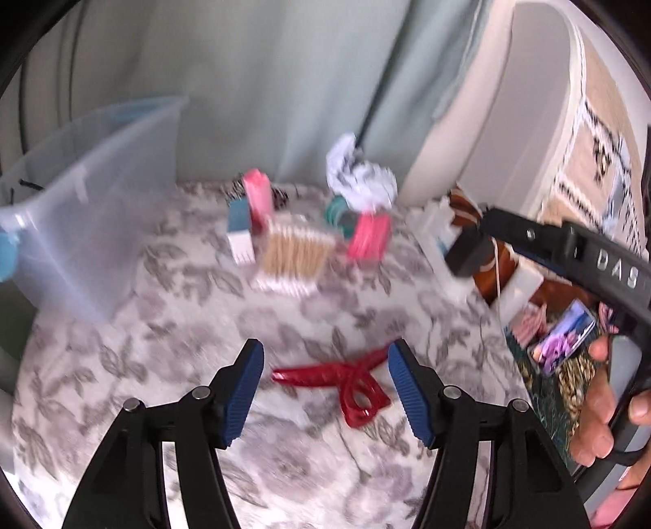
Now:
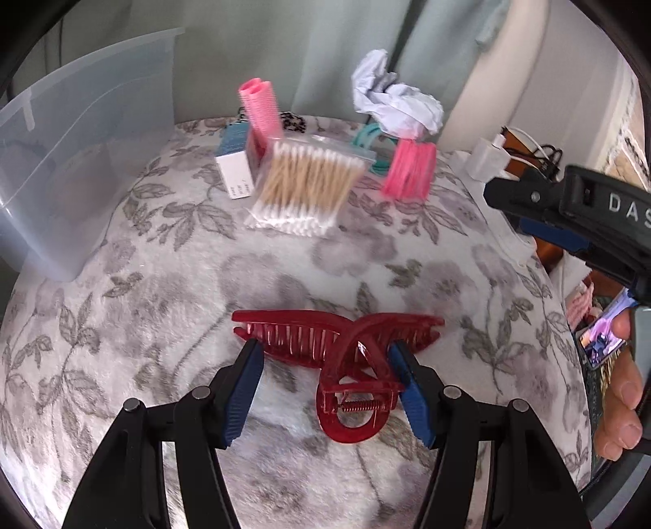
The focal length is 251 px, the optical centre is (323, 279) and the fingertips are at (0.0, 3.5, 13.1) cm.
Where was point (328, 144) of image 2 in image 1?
[308, 222]
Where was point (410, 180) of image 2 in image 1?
[369, 246]
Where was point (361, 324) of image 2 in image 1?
[337, 356]
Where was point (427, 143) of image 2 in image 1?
[383, 215]
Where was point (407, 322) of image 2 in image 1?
[368, 354]
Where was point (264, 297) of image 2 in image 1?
[271, 339]
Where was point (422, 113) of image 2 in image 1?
[380, 194]
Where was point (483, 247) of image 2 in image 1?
[428, 291]
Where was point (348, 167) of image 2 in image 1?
[323, 244]
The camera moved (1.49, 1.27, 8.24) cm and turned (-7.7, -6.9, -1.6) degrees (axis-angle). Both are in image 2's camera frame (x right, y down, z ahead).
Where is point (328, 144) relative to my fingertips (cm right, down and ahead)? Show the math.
Same point in image 1: (308, 222)
Lens distortion: too large to triangulate
Depth ≈ 18.5 cm
Right of the camera ≈ 0.4 cm
Down from the camera ≈ -11.2 cm
Offset = (right, down, depth) - fingertips = (0.4, -11.2, 18.5) - (0.0, 3.5, 13.1) = (0.4, -14.7, 5.4) cm
Is that point where the fingertips would close? no
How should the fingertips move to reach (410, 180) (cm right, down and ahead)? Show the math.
Same point in image 1: (369, 246)
Lens distortion: too large to triangulate
Depth ≈ 19.3 cm
Right of the camera ≈ 7.4 cm
Down from the camera ≈ -8.5 cm
Offset = (right, down, depth) - fingertips = (7.4, -8.5, 19.3) - (0.0, 3.5, 13.1) = (7.4, -12.0, 6.2) cm
Is that point where the fingertips would close? no
